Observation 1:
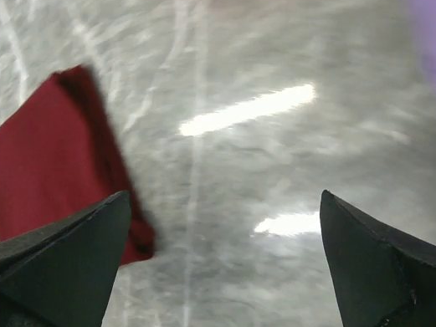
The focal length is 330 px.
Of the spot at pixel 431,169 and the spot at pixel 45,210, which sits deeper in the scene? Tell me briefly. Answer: The spot at pixel 45,210 is more distant.
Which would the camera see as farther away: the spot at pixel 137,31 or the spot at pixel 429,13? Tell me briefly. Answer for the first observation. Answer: The spot at pixel 137,31 is further away.
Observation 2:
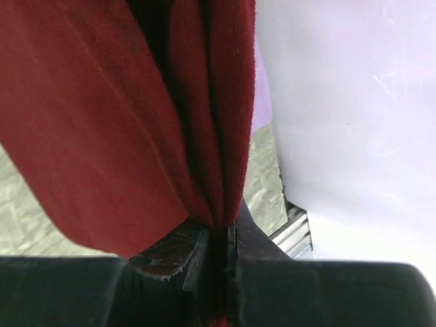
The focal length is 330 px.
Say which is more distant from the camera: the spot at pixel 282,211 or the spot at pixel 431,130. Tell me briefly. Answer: My answer is the spot at pixel 282,211.
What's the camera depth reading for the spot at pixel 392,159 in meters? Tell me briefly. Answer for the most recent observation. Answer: 0.352 metres, roughly.
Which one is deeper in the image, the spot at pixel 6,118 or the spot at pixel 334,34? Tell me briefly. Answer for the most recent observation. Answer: My answer is the spot at pixel 334,34.
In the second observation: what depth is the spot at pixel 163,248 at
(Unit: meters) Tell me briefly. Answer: 0.085 metres from the camera.
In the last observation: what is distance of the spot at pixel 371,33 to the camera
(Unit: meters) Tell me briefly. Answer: Looks like 0.300 metres.
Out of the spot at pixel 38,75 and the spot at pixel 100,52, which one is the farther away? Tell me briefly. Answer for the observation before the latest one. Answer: The spot at pixel 38,75 is the more distant one.
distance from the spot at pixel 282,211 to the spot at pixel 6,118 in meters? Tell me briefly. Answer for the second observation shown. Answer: ~0.390 metres
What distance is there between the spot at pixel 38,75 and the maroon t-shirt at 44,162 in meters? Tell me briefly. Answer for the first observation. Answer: Straight line: 0.103 metres.
